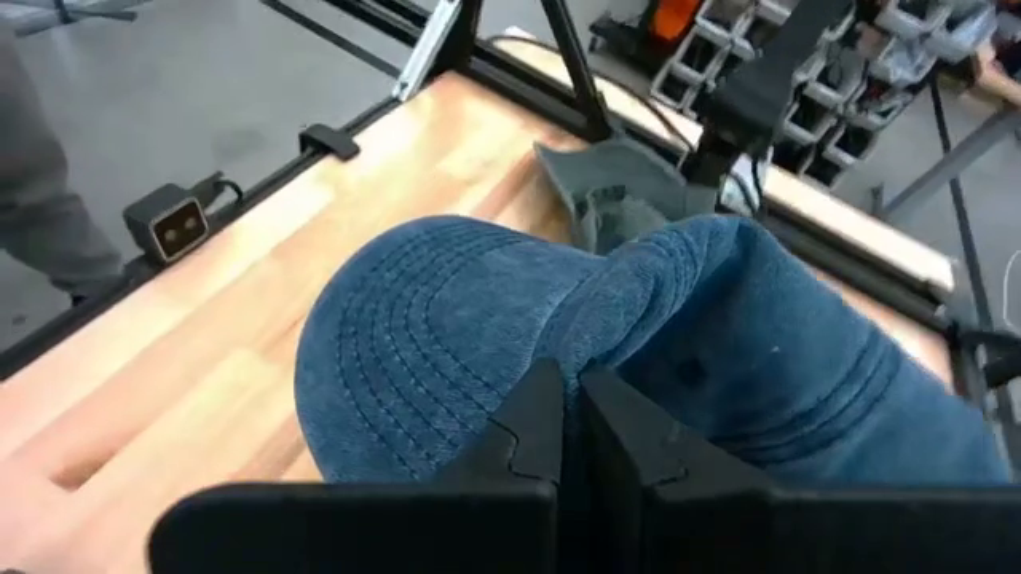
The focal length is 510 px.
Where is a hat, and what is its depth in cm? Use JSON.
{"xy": [463, 300], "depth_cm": 13.0}
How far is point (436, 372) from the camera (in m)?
0.12
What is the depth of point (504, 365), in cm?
11.2
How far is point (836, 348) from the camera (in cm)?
13.8
